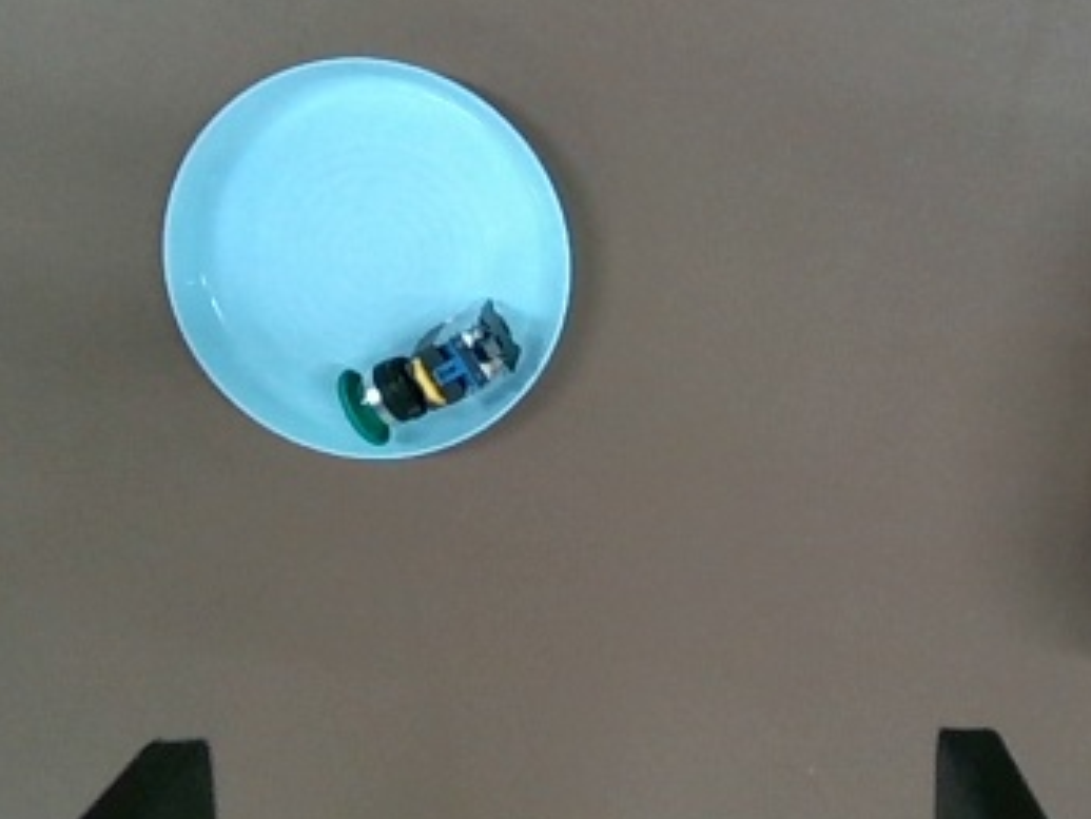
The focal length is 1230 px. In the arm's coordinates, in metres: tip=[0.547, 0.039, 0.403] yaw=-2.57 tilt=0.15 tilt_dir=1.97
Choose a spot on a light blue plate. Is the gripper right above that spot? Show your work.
Light blue plate: pixel (324, 219)
Where the gripper would land: (660, 223)
Gap right in the picture ~ -0.155 m
Gap up in the picture ~ 0.006 m
Picture right, in the arm's axes = (cos(yaw), sin(yaw)) = (cos(-2.57), sin(-2.57)) = (-0.841, -0.541)
Picture up, in the arm's axes = (-sin(yaw), cos(yaw)) = (0.541, -0.841)
Move = gap right * picture right + gap up * picture up = -0.155 * (-0.841, -0.541) + 0.006 * (0.541, -0.841) = (0.134, 0.079) m
Goal = tip + move = (0.547, 0.039) + (0.134, 0.079) = (0.681, 0.118) m
Length of the move = sqrt(0.134**2 + 0.079**2) = 0.156 m
Lined up (within 0.02 m)? 0.156 >= 0.02, so no
